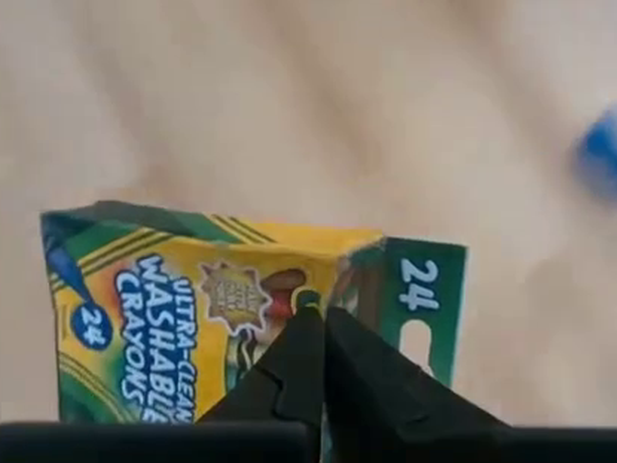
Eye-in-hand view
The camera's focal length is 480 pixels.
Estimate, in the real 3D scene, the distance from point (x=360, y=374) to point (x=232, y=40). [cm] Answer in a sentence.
The distance separating point (x=360, y=374) and point (x=232, y=40) is roughly 29.4 cm.
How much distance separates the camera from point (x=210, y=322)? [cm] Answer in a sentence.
The z-distance from the camera to point (x=210, y=322) is 12.0 cm.
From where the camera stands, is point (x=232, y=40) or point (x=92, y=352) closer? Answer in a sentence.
Of point (x=232, y=40) and point (x=92, y=352), the lower depth value goes to point (x=92, y=352).
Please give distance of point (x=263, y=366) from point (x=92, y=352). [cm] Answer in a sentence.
The distance from point (x=263, y=366) to point (x=92, y=352) is 7.9 cm.
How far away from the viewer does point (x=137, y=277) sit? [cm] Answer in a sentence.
The range from the camera to point (x=137, y=277) is 12.3 cm.
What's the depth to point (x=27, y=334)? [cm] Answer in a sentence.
The camera is separated from point (x=27, y=334) by 25.1 cm.
